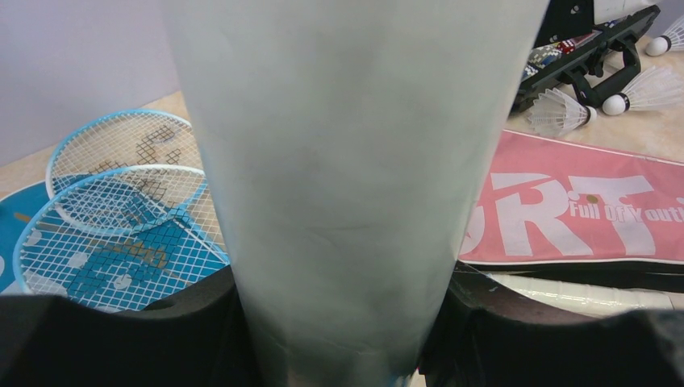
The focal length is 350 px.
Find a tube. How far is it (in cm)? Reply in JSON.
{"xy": [350, 94], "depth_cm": 4.8}
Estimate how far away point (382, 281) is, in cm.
7.0
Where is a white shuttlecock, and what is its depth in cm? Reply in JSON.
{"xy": [654, 92], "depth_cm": 45.2}
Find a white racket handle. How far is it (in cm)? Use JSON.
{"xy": [590, 300], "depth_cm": 32.3}
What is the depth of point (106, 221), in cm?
40.1
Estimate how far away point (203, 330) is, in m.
0.071
